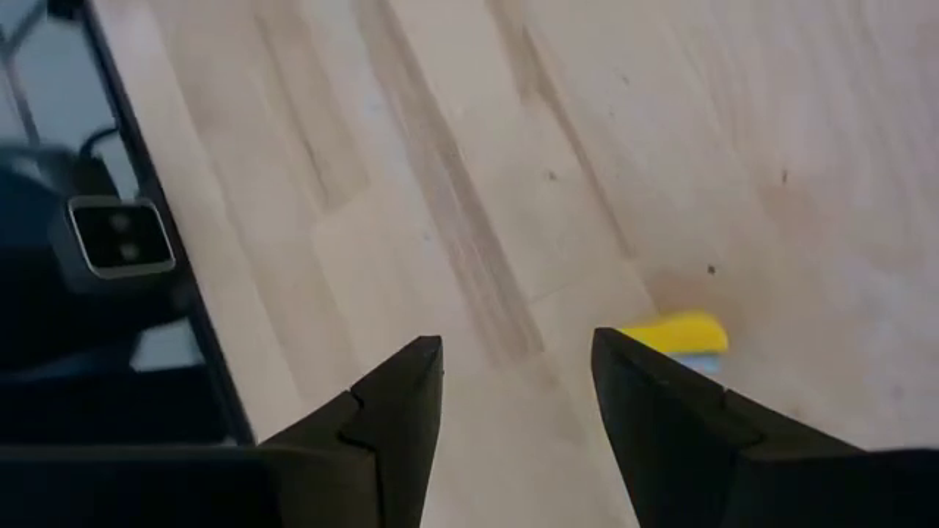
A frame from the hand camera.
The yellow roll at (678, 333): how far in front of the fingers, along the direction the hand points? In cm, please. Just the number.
5.4

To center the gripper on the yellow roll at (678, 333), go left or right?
right

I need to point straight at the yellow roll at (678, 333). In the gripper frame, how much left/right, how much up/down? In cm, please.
right 6.3, down 2.5

